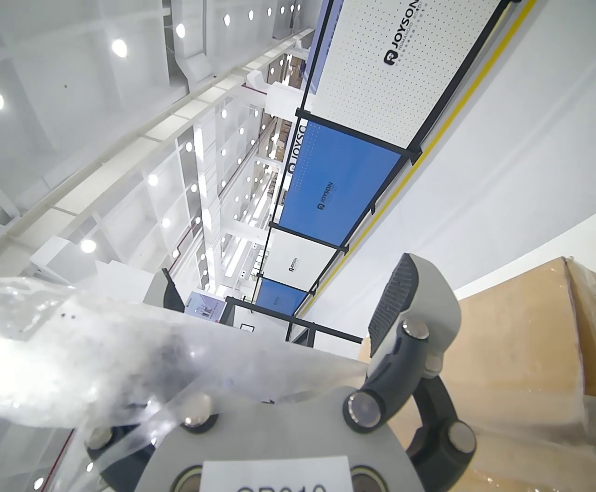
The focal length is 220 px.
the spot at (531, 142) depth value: 1.0 metres
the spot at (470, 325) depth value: 0.4 metres
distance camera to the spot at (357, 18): 1.5 metres
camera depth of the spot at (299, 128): 2.2 metres
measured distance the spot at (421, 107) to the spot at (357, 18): 0.8 metres
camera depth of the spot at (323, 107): 2.0 metres
